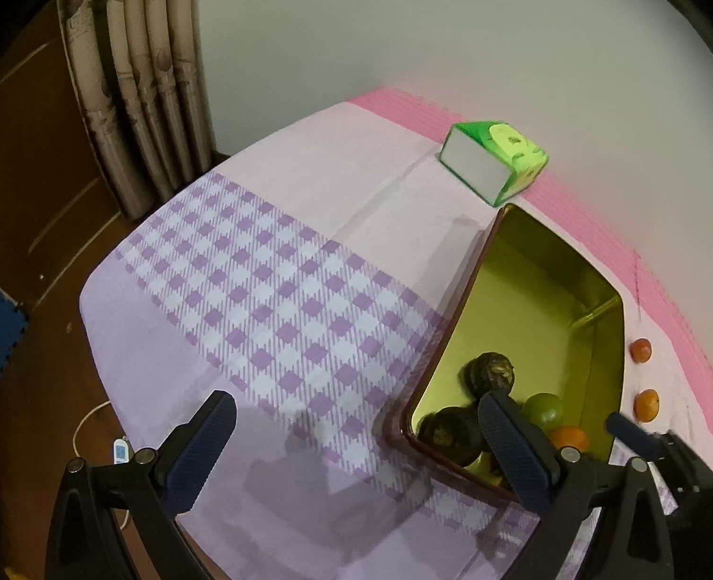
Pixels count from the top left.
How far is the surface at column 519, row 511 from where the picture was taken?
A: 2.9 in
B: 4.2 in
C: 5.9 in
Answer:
C
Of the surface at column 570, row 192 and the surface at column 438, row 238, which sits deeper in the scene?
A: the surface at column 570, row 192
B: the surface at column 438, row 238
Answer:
A
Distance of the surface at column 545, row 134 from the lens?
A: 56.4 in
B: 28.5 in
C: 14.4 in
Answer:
C
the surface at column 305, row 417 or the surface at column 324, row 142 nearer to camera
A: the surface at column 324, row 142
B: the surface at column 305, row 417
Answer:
B
